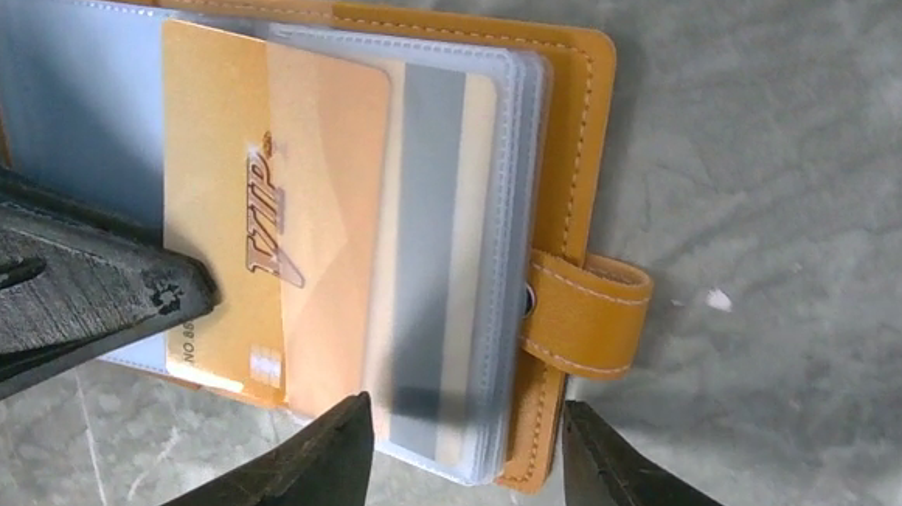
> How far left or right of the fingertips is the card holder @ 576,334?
0.9 inches right.
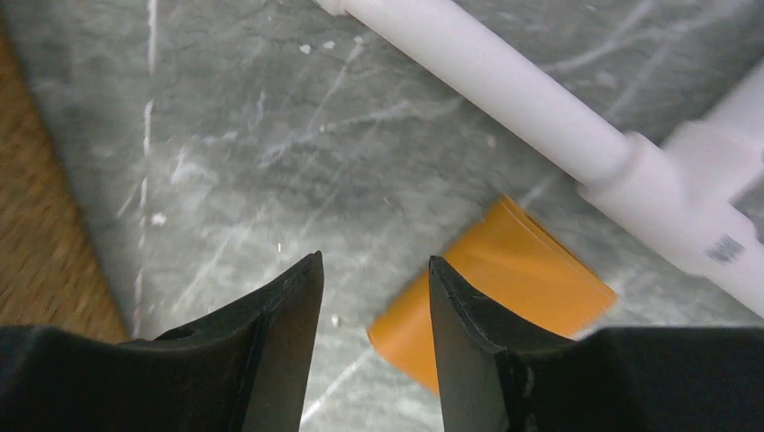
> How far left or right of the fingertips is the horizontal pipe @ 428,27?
0.8 inches right.
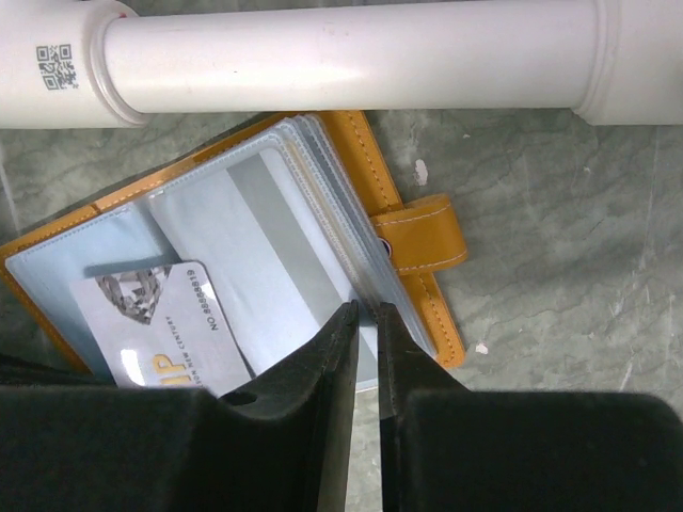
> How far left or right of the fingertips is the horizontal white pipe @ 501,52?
1.3 inches right.
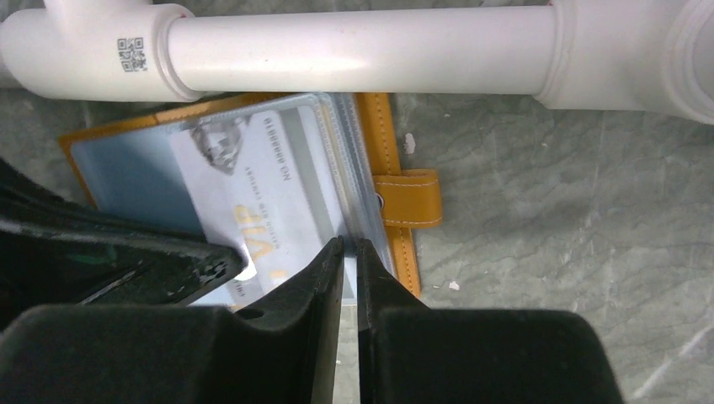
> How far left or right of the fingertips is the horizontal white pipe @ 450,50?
1.2 inches right.
